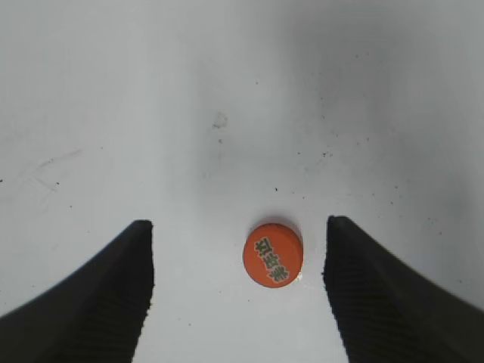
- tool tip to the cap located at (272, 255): 7.1 centimetres
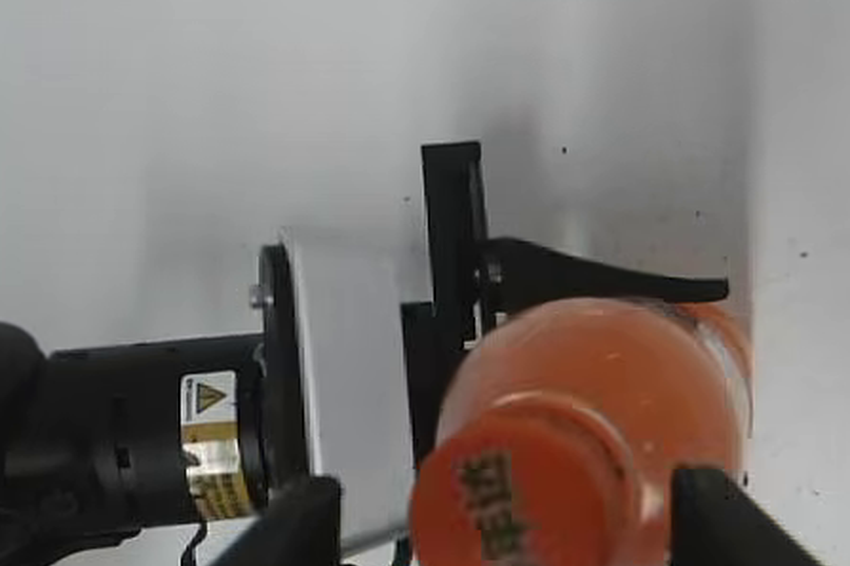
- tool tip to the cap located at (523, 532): 0.2 centimetres
